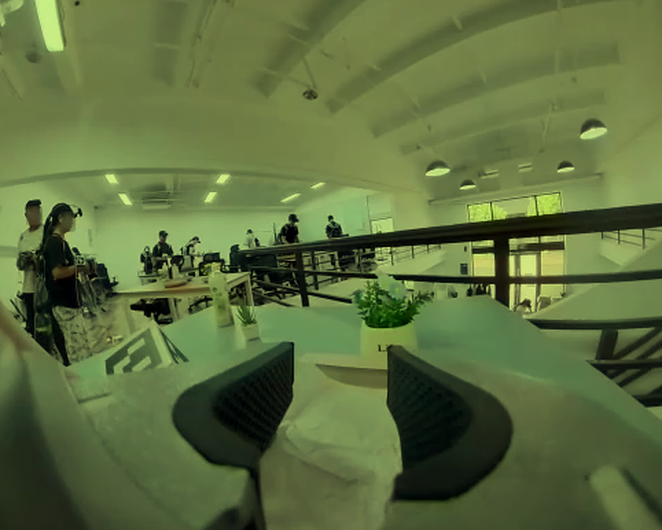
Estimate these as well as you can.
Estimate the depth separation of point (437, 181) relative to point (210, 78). about 338 cm
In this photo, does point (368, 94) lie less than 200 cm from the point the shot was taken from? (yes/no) no
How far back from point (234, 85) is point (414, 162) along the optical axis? about 309 cm
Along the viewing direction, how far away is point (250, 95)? about 268 cm
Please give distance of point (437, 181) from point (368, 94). about 349 cm
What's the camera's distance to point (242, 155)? about 300 cm
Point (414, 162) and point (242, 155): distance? about 489 cm
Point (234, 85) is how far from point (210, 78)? about 45 cm
